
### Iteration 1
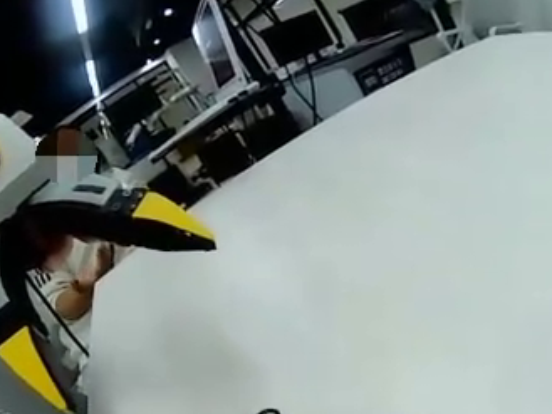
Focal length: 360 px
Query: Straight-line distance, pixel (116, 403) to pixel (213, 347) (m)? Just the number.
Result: 0.089
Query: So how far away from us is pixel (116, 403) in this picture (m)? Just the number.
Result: 0.211

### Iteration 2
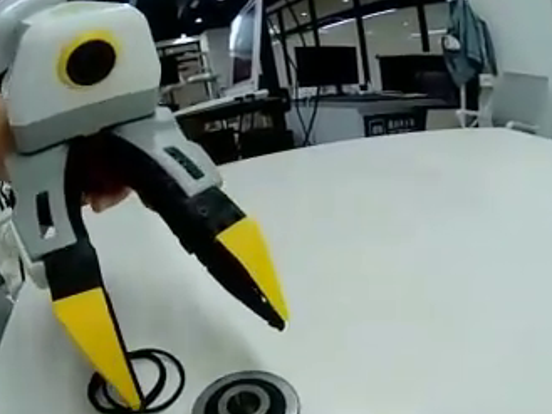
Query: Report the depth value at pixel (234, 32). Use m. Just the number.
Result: 0.914
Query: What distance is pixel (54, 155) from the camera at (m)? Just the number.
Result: 0.148
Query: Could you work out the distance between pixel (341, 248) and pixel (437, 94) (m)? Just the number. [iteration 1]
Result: 0.371
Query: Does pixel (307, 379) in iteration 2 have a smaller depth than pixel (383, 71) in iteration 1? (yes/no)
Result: Yes
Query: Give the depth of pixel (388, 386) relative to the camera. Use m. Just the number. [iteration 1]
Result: 0.135
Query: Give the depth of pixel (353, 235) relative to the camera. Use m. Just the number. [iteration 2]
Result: 0.292
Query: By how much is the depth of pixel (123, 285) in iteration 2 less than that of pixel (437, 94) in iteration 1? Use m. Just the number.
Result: 0.232
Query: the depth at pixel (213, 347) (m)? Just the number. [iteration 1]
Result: 0.218
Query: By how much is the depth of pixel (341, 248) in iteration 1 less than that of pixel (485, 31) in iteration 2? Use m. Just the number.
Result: 1.522
